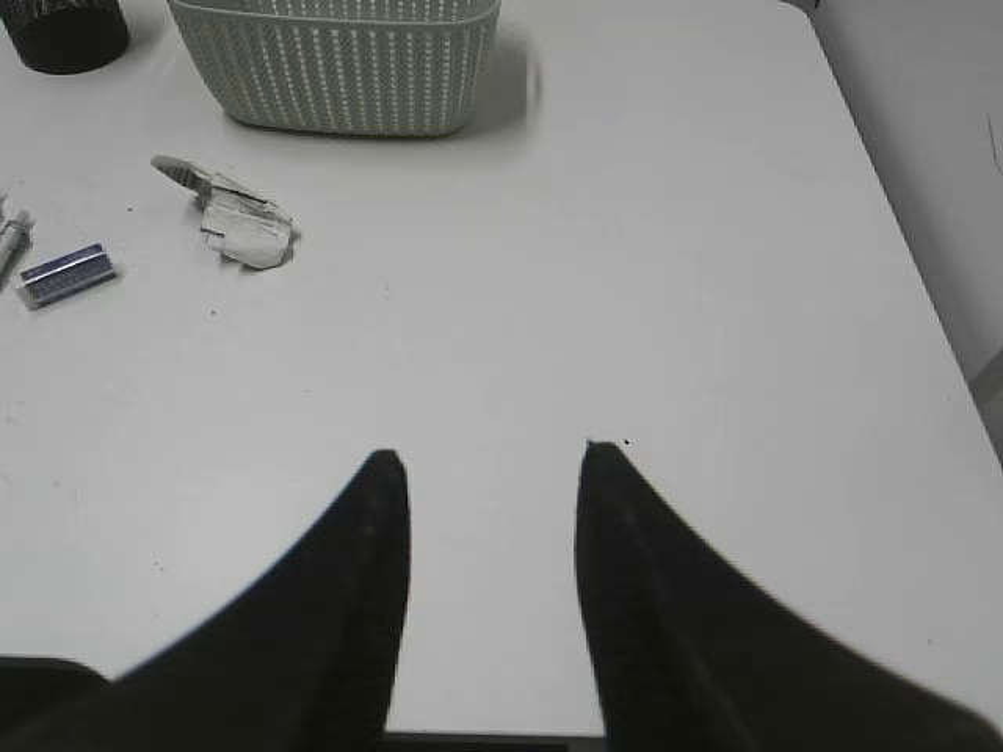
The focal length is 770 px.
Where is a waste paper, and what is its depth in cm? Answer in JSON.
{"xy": [235, 216], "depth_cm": 45.4}
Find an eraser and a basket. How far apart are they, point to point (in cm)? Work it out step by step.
Eraser: pixel (63, 274), depth ≈ 41.2 cm
Basket: pixel (337, 63), depth ≈ 45.7 cm
Difference in the image plane ≈ 18.8 cm
Depth difference = 45.7 - 41.2 = 4.5 cm
Straight-line distance = √(difference in the image plane² + depth difference²) = √(18.8² + 4.5²) = 19.3 cm
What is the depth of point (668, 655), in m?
0.071
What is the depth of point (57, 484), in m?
0.352
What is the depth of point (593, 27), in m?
0.607
